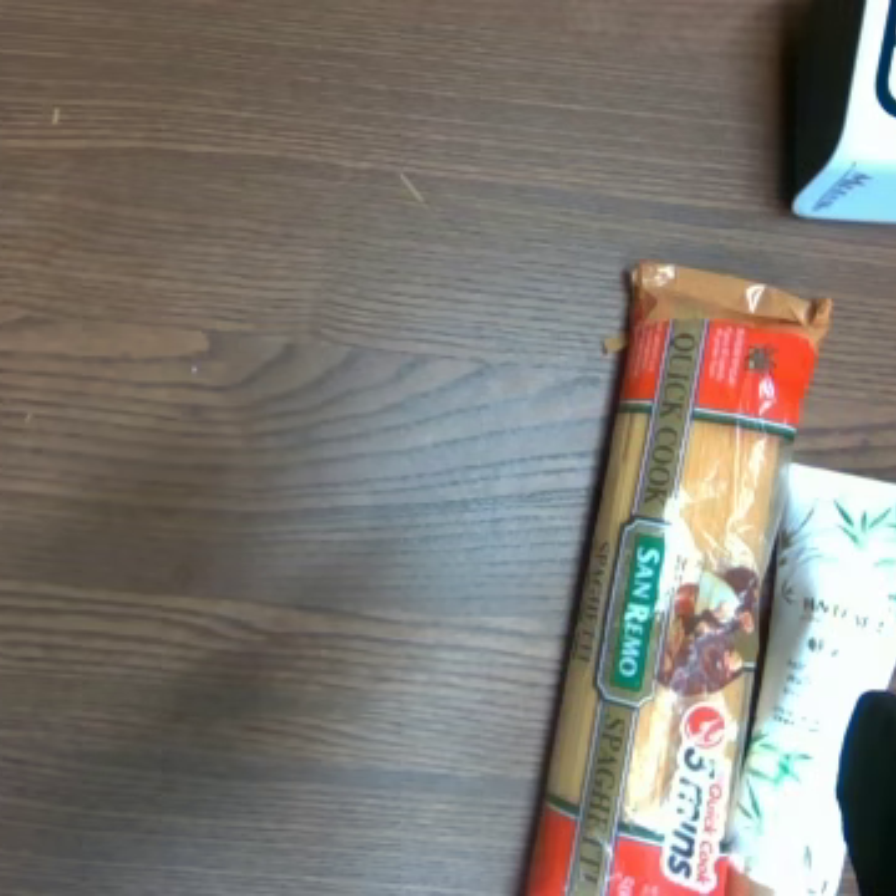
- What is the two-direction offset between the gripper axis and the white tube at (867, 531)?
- Right: 20.8 centimetres and down: 11.9 centimetres.
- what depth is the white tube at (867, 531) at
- 36.1 centimetres.
